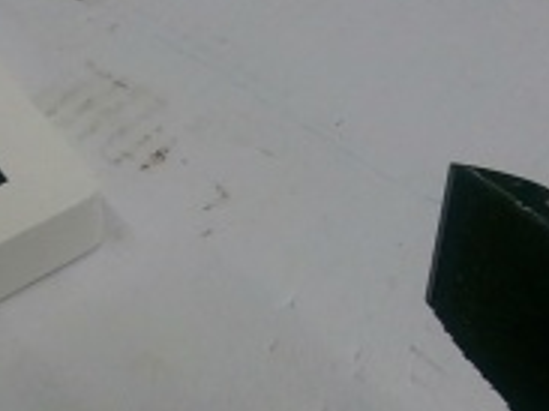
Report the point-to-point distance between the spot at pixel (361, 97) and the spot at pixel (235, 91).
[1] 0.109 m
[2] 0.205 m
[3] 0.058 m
[3] 0.058 m
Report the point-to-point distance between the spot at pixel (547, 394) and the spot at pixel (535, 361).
0.005 m
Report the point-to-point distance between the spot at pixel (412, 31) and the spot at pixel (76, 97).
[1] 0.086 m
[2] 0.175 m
[2] 0.175 m
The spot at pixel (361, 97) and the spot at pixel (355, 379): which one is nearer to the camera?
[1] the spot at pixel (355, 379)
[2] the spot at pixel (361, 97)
[1] the spot at pixel (355, 379)
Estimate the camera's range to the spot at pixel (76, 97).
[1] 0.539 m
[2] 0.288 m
[2] 0.288 m
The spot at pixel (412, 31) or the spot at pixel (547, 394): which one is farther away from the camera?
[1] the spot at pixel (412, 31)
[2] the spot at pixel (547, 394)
[1] the spot at pixel (412, 31)
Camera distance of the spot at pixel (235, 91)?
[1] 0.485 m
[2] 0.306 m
[2] 0.306 m
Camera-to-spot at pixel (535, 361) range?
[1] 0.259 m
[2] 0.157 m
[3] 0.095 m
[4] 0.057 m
[3] 0.095 m
